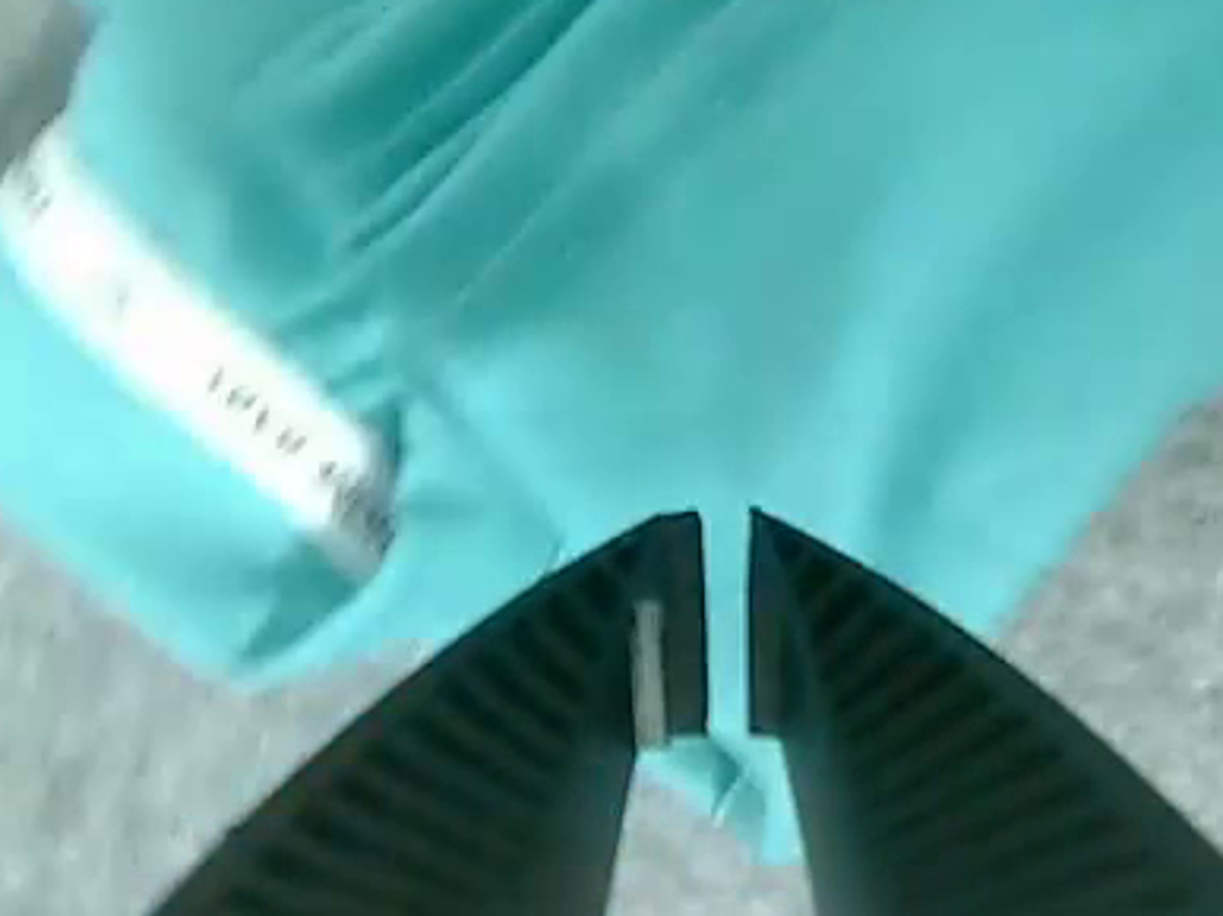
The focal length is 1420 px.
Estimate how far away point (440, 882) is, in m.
0.088
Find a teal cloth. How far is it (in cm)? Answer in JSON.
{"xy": [978, 26], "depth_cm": 13.7}
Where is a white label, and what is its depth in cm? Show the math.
Location: (191, 358)
Opposite edges: (7, 171), (386, 542)
Apparent span = sqrt((386 - 7)^2 + (542 - 171)^2) = 530 px
True span: about 5.0 cm
Depth = focal length * true span / apparent span = 1420 * 5.0 / 530 = 13.4 cm
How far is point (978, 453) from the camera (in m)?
0.145
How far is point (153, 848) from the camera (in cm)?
19.2
